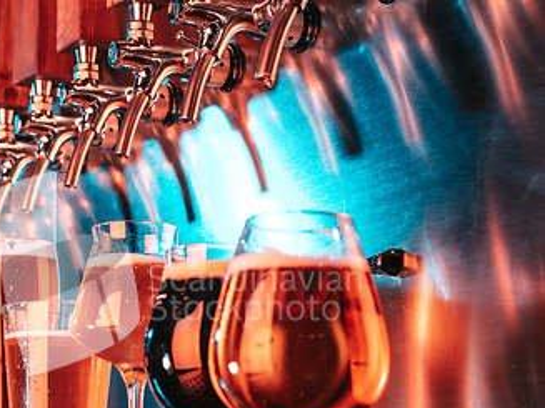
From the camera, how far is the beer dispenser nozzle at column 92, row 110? 43.7 inches
